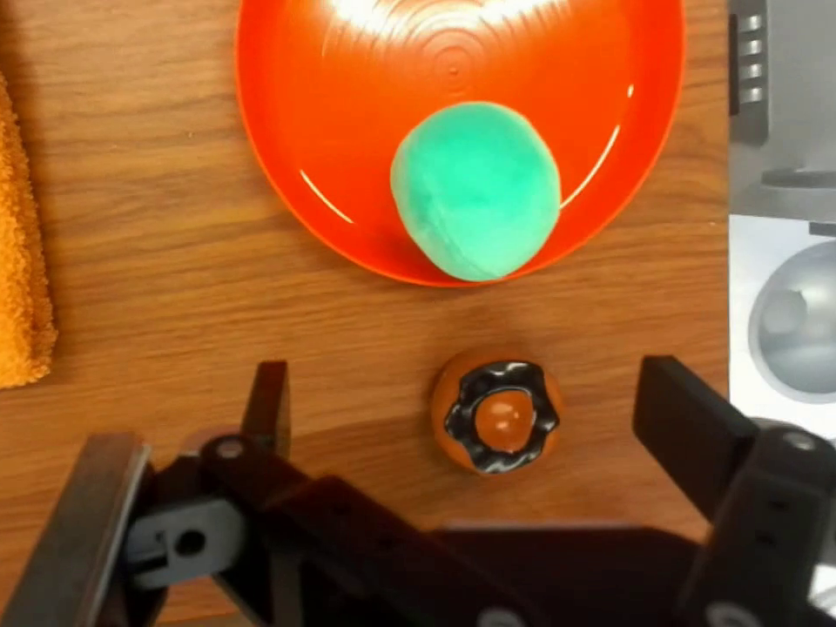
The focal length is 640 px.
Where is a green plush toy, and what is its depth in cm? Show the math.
Position in the image: (473, 172)
Edges: (429, 117), (526, 262)
Span in pixels = √((526 − 429)² + (262 − 117)²) = 174 px
Physical span ≈ 6.5 cm
Distance from the camera = focal length × physical span / span in pixels = 640 × 6.5 / 174 = 23.9 cm
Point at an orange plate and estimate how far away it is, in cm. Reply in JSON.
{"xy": [353, 66], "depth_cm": 27.9}
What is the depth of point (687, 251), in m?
0.312
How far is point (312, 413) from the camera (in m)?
0.316
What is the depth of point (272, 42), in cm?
27.0
